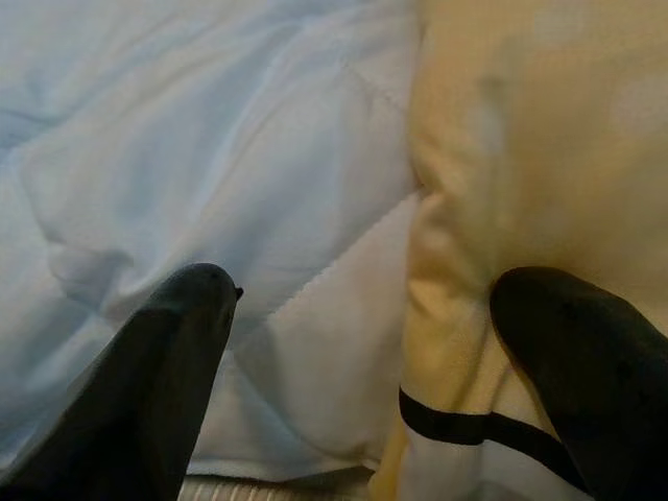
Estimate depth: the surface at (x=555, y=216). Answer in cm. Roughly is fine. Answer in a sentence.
Measured from the camera, the surface at (x=555, y=216) is 9 centimetres away.
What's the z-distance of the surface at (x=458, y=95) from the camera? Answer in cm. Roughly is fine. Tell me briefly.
The depth of the surface at (x=458, y=95) is 9 centimetres.
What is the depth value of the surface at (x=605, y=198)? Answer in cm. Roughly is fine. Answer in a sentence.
The distance between the camera and the surface at (x=605, y=198) comes out to 9 centimetres.
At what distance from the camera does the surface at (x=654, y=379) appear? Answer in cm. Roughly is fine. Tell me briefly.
The surface at (x=654, y=379) sits 6 centimetres from the camera.
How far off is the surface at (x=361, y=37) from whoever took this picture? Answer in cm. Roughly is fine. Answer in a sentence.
Looking through the camera, the surface at (x=361, y=37) is about 14 centimetres away.
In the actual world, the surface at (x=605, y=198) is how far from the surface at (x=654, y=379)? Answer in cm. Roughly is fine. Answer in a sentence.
The surface at (x=605, y=198) and the surface at (x=654, y=379) are 4 centimetres apart.
